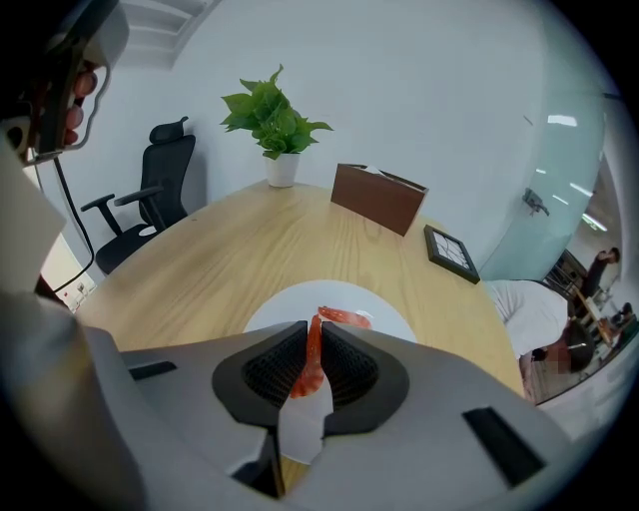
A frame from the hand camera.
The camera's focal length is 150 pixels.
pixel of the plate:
x=275, y=308
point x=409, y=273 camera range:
0.208 metres
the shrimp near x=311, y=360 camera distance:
0.094 metres
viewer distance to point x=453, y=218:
0.640 metres
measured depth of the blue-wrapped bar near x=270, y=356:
not visible
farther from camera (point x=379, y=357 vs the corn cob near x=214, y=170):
no corn cob in view
